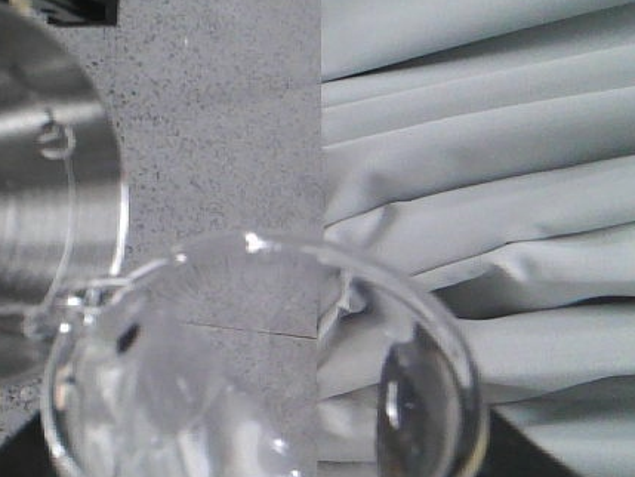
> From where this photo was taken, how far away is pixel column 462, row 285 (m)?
Roughly 0.49 m
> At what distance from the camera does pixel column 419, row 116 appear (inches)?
Roughly 21 in
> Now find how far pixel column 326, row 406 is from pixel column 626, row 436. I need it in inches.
Roughly 15 in
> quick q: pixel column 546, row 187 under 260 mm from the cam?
No
